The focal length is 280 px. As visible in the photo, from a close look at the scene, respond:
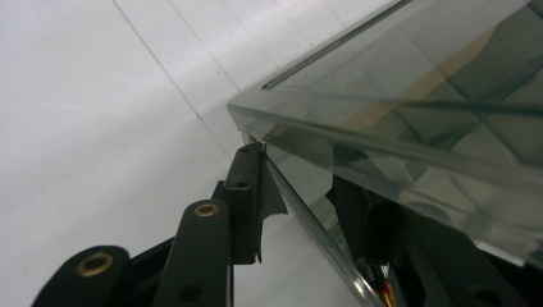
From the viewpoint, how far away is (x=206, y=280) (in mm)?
51

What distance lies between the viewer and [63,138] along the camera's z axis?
0.15m

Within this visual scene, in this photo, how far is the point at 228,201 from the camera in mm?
77

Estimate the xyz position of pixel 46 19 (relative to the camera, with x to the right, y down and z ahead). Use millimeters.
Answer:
(-138, -83, 170)

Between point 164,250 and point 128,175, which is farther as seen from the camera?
point 128,175

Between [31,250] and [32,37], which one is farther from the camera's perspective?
[32,37]

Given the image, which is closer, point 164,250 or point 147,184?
point 164,250

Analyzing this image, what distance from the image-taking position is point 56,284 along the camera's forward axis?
0.05m

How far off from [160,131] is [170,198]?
4.0 centimetres

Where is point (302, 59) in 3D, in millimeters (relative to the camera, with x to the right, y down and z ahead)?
(21, -62, 182)

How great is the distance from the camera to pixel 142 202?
14.9cm

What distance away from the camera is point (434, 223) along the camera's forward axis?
2.56 inches

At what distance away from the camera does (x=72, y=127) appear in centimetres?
15.5

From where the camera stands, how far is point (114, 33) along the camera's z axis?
0.568 ft

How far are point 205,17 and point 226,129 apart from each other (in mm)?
81

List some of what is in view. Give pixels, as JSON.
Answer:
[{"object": "clear wall", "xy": [301, 211]}]

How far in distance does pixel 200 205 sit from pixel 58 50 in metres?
0.16

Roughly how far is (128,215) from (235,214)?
0.10 m
